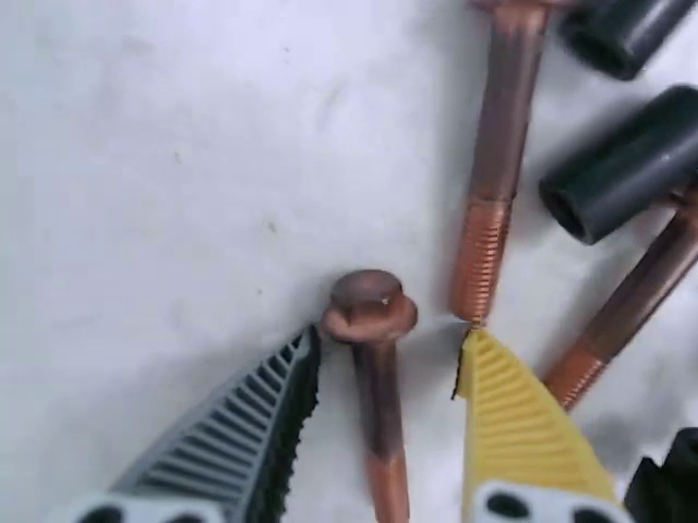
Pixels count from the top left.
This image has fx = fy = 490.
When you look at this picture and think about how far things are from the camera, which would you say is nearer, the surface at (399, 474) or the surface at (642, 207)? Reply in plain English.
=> Of the two, the surface at (399, 474) and the surface at (642, 207), the one nearest the camera is the surface at (642, 207).
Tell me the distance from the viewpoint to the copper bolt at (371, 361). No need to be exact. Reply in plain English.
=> Along the camera's viewing axis, the copper bolt at (371, 361) is 5 inches out.
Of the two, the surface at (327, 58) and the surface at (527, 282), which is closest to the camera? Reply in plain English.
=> Between the surface at (327, 58) and the surface at (527, 282), the lens is nearest to the surface at (327, 58).
